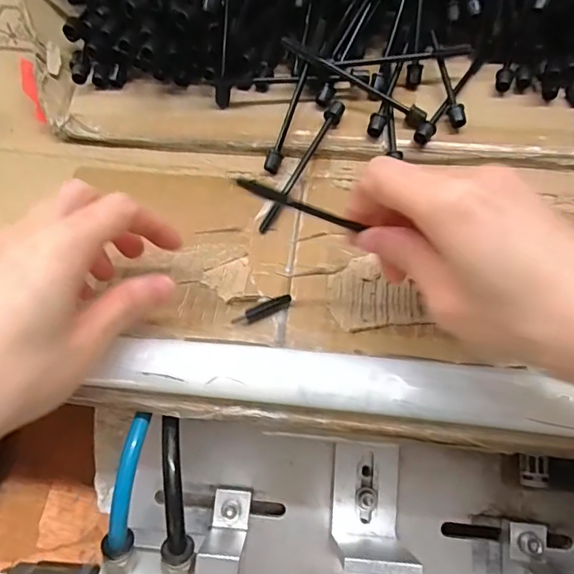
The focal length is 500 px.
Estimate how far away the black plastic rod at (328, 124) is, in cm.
30.1
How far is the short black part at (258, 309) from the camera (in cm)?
25.7
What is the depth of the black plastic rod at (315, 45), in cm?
31.2
